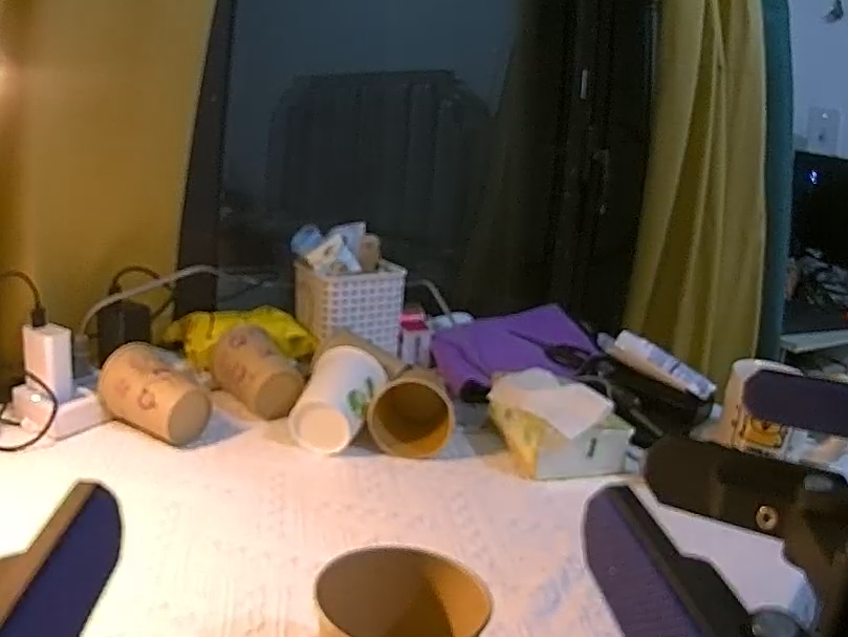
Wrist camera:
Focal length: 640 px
When painting this scene from back to front, would the white cup seen at column 326, row 421 be painted after the brown paper cup seen at column 401, row 615?
no
If the arm drove the camera straight at either of the brown paper cup seen at column 401, row 615 or the white cup seen at column 326, row 421 at the same speed, which would leave less time to stop before impact?
the brown paper cup
Treated as a south-up map, would the brown paper cup seen at column 401, row 615 lie to the north of the white cup seen at column 326, row 421?
yes
